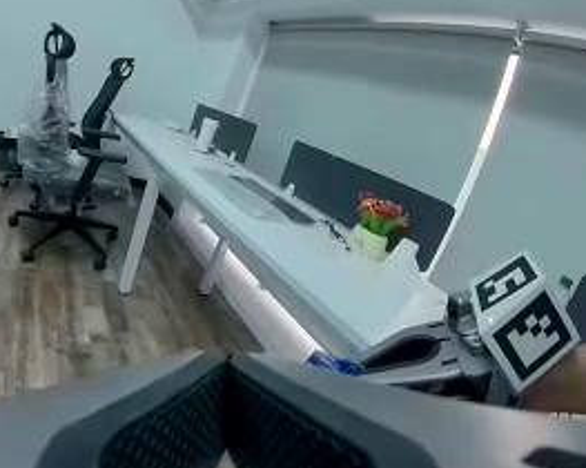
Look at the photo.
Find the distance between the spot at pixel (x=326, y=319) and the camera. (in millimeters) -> 651 millimeters
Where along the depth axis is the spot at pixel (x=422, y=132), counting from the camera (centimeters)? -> 144.4 centimeters
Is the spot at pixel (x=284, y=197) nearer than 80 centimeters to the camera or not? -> nope
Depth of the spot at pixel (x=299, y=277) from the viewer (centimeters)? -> 70.9 centimeters
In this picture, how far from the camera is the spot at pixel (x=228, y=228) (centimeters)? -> 87.9 centimeters
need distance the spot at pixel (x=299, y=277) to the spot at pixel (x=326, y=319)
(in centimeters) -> 10.6 centimeters
